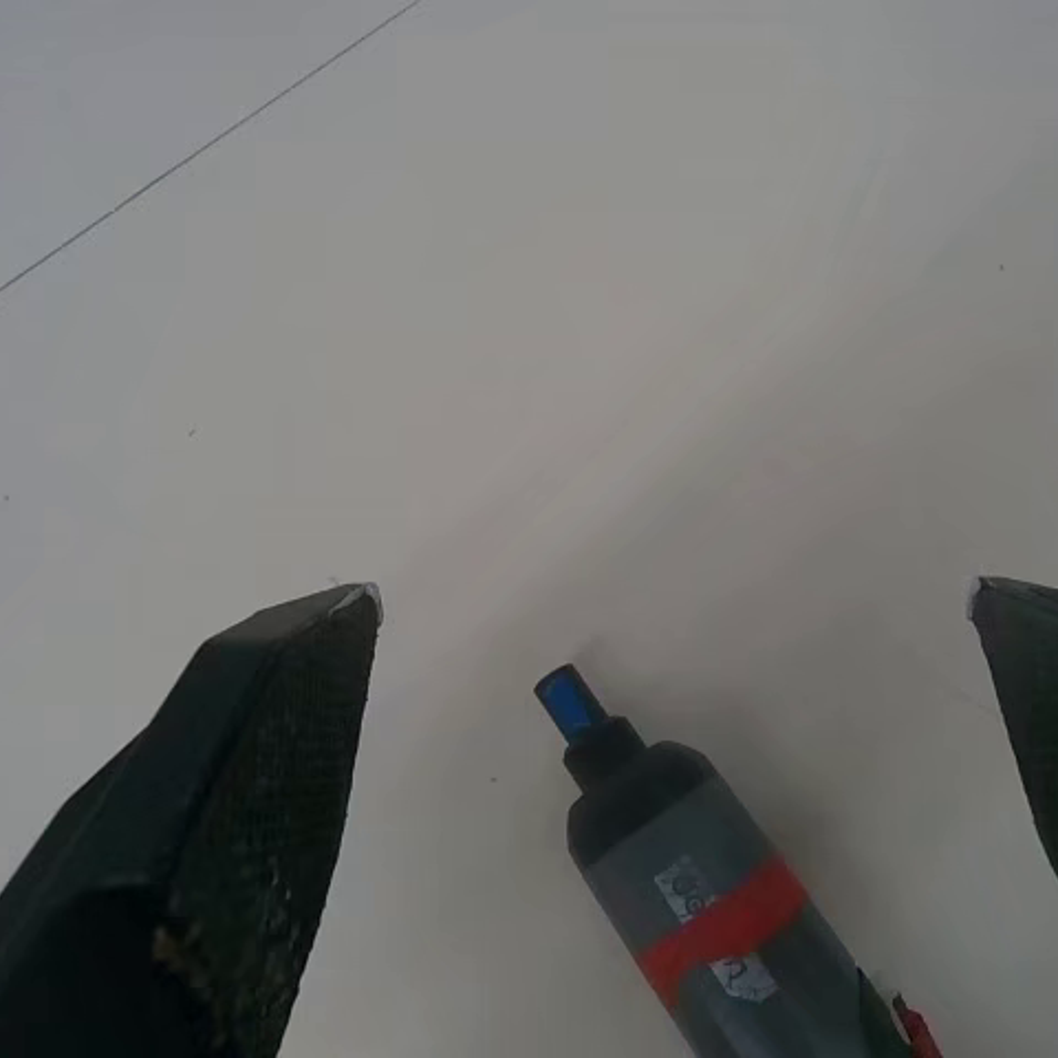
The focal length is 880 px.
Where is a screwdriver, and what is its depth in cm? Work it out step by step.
Pixel: (706, 904)
Edge pixels: (620, 939), (767, 838)
Apparent size = sqrt((767 - 620)**2 + (939 - 838)**2) = 178 px
Real size ~ 3.1 cm
Depth = focal length * real size / apparent size = 880 * 3.1 / 178 = 15.3 cm
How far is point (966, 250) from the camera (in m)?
0.204
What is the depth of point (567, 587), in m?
0.192
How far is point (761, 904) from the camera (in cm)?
14.6
